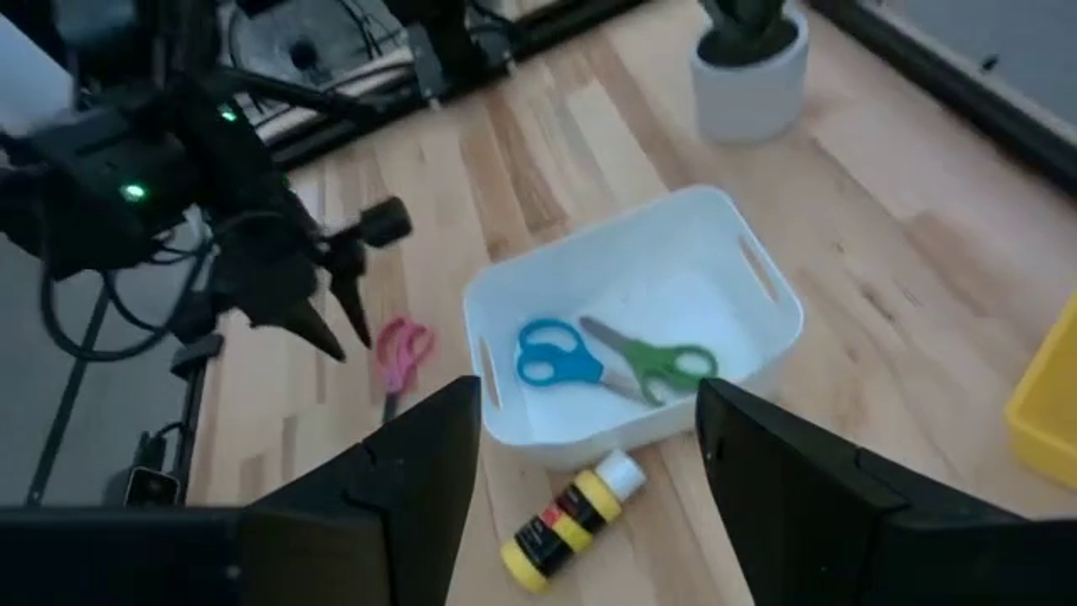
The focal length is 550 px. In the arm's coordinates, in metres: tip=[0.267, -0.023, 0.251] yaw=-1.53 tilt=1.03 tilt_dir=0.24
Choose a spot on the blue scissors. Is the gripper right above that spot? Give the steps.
Blue scissors: at (552, 361)
Where the gripper would land: (701, 602)
Offset right in the picture ≈ -0.082 m
Offset up in the picture ≈ 0.168 m
Picture right, in the arm's axes = (cos(yaw), sin(yaw)) = (cos(-1.53), sin(-1.53)) = (0.041, -0.999)
Picture up, in the arm's axes = (-sin(yaw), cos(yaw)) = (0.999, 0.041)
Move = offset right × picture right + offset up × picture up = -0.082 × (0.041, -0.999) + 0.168 × (0.999, 0.041) = (0.164, 0.089) m
Target = tip + move = (0.267, -0.023) + (0.164, 0.089) = (0.431, 0.066) m
Length of the move = √(0.164² + 0.089²) = 0.187 m
Lined up (within 0.02 m)? 0.187 ≥ 0.02, so no
